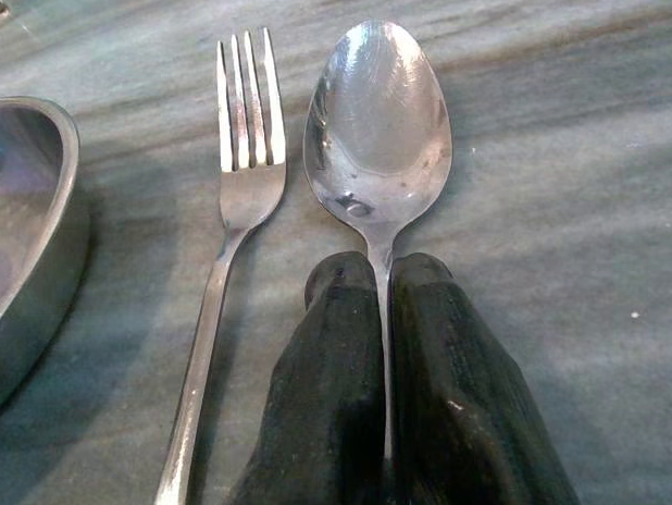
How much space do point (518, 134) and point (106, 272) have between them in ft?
0.398

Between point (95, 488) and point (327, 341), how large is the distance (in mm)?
64

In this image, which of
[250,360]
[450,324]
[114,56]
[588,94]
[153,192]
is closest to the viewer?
[450,324]

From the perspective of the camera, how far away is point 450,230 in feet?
0.353

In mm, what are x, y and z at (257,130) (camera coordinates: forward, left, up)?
(137, 25, 38)

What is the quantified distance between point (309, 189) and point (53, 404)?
83 mm

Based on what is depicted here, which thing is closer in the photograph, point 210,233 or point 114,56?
point 210,233

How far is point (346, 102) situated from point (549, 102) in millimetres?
57

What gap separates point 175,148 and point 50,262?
6.1 cm

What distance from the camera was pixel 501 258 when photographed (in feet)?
0.322

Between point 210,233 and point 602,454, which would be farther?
point 210,233

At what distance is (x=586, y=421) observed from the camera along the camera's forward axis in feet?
0.253

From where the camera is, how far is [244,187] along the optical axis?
126 millimetres

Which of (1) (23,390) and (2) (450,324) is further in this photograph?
(1) (23,390)

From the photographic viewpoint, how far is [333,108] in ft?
0.426

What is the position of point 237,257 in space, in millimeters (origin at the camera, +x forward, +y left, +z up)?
(115, 26, -1)

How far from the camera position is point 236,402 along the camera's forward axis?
9.2 cm

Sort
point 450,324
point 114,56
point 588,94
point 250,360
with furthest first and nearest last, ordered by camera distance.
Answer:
1. point 114,56
2. point 588,94
3. point 250,360
4. point 450,324

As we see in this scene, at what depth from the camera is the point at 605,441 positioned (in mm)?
75

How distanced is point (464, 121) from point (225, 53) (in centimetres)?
10.7

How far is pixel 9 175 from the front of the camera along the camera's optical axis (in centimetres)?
15.1

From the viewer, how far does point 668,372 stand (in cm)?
7.8

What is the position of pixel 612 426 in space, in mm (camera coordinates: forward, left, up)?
(76, -48, -30)
